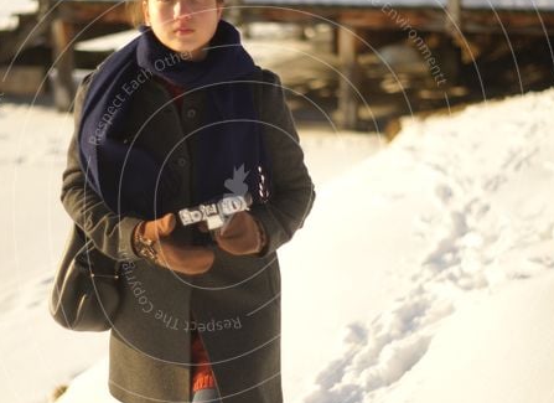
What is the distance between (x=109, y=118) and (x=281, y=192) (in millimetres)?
460

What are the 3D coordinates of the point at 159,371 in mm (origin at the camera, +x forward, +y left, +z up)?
(2674, 293, -422)

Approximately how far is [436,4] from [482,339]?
208 inches

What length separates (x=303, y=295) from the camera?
15.8ft

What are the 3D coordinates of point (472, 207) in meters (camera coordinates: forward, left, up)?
(5.38, -0.96, -0.03)

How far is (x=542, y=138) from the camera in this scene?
601 centimetres

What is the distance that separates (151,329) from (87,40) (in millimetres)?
10336

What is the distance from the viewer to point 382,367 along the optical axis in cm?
400

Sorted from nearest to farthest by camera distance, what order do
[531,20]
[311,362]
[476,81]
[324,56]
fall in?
[311,362], [531,20], [476,81], [324,56]

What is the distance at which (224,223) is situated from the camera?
2567 mm

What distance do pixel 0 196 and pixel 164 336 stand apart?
493 centimetres

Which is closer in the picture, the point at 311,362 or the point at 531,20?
the point at 311,362

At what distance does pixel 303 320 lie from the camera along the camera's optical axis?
15.0 feet

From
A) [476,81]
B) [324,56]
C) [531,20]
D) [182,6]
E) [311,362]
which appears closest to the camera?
[182,6]

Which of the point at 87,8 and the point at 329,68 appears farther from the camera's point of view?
the point at 329,68

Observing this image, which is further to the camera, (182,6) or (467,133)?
(467,133)

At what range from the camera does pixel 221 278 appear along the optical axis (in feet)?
8.89

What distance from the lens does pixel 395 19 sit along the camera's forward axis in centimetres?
877

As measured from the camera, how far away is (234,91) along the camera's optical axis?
2597 mm

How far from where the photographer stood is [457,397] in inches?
144

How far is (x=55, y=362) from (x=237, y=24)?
189 inches

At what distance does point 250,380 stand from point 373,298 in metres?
2.02

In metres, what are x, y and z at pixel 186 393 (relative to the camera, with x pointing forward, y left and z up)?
(2.65, 0.22, -0.47)
